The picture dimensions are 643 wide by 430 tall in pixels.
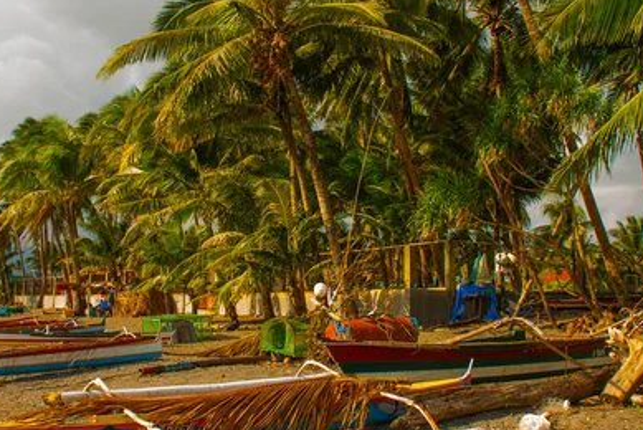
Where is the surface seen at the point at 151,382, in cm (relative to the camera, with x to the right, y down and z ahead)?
(-284, 279, 1159)

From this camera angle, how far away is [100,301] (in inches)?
1346

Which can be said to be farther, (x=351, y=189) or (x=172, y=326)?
(x=351, y=189)

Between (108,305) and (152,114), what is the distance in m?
12.6

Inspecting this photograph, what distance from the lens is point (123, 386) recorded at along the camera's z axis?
37.4 feet

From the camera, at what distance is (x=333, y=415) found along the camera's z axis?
7.05 m

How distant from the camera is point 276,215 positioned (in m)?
20.9

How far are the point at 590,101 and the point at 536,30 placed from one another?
2.76 meters

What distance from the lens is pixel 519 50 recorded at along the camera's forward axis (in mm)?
20815

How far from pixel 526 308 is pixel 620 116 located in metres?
14.0

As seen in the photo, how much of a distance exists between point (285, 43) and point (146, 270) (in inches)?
581

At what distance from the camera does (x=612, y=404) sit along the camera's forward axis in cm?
868

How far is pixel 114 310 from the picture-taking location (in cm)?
3274

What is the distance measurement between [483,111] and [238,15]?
7799mm

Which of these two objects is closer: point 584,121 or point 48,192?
point 584,121

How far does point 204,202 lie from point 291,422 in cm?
1633

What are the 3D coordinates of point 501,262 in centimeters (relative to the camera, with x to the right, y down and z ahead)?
(508, 132, 2010)

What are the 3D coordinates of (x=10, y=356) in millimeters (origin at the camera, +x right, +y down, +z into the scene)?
(-5565, 2529, 12342)

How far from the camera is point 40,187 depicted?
1391 inches

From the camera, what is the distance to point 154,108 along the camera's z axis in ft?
68.6

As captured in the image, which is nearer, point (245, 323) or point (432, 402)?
point (432, 402)

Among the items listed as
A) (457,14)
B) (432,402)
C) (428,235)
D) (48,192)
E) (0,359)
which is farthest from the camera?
(48,192)

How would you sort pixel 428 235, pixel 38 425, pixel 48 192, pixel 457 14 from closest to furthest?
pixel 38 425
pixel 428 235
pixel 457 14
pixel 48 192
